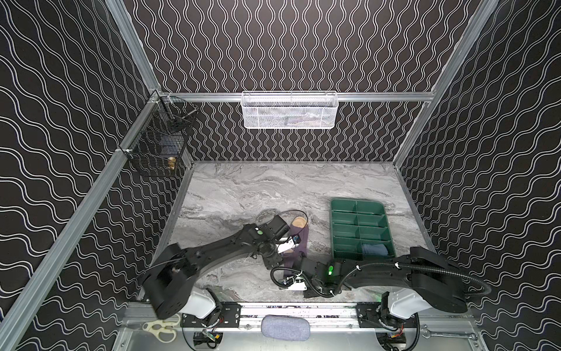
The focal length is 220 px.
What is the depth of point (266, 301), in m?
0.795
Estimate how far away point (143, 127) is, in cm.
79.9
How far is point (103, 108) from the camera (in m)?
0.664
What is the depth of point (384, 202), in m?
1.060
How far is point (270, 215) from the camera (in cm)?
101.9
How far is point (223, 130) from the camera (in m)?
1.110
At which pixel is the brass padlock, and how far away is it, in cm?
(171, 159), 83.7 cm
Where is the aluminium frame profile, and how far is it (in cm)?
(152, 79), 87.7 cm
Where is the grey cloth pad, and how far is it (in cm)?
(282, 327), 71.0 cm
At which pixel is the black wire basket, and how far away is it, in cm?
(157, 148), 94.8 cm
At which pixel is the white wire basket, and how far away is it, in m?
(257, 109), 0.871 m
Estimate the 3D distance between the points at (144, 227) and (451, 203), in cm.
121.8
